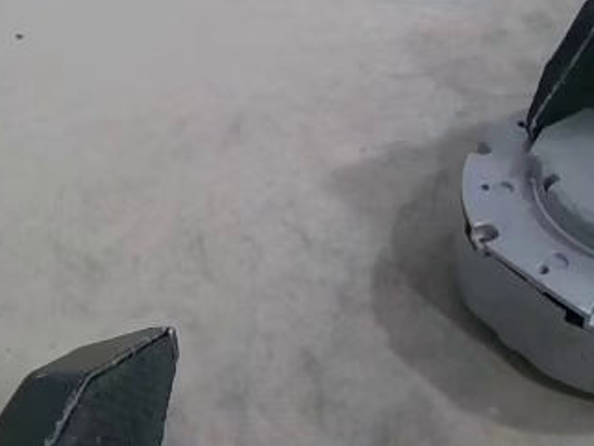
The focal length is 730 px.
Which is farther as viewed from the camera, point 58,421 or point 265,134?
point 265,134

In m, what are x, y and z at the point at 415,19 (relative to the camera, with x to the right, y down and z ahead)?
(0.056, -0.095, 0.343)

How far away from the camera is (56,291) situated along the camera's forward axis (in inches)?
8.99

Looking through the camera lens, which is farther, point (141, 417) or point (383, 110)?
point (383, 110)

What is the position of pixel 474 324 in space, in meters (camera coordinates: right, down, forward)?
(0.051, 0.029, 0.204)

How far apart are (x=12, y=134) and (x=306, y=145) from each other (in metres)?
0.117

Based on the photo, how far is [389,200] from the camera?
9.65 inches

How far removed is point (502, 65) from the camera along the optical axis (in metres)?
0.308

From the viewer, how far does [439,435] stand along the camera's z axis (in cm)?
17.8

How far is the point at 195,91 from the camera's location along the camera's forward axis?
0.308 meters

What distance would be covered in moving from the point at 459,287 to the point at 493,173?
0.107ft

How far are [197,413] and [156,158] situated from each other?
0.117 metres

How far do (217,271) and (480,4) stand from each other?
0.205 meters

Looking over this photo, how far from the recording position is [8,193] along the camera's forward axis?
0.267 meters

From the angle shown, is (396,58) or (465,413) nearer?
(465,413)

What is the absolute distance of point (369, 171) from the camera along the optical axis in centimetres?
25.8

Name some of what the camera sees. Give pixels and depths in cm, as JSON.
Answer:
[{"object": "round motor housing", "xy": [544, 341], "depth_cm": 16.9}]

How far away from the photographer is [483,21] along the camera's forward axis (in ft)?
1.110
